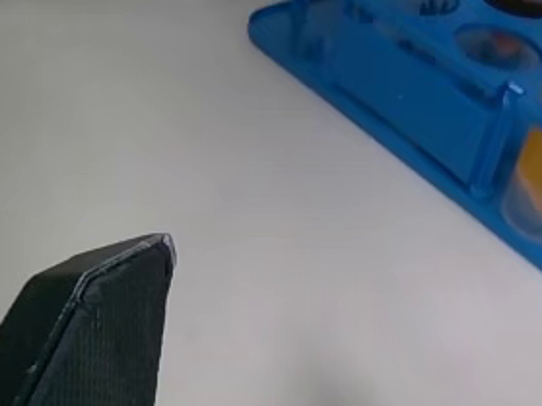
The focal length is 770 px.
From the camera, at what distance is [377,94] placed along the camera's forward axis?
0.819ft

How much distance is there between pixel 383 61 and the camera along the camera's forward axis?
9.52 inches

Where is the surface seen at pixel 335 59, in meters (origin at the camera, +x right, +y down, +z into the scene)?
(0.023, -0.048, 0.261)

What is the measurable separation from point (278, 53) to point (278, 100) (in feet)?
0.076

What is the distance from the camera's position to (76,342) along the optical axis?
0.074 metres

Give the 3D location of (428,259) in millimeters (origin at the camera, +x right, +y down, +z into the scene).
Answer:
(47, 17, 222)

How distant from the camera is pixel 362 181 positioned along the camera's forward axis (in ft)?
0.803

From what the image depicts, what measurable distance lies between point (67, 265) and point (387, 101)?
177 millimetres

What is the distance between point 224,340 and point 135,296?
104 mm

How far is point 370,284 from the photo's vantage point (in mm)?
213

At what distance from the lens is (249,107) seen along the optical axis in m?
0.266

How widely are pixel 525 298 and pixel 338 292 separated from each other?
0.055m

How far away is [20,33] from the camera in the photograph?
0.281 metres

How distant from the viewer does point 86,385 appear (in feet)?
0.246

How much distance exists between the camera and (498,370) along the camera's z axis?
0.194 metres

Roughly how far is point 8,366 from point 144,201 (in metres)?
0.159

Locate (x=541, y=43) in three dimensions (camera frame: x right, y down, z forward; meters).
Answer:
(0.083, -0.049, 0.230)

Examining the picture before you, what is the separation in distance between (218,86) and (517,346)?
136 mm
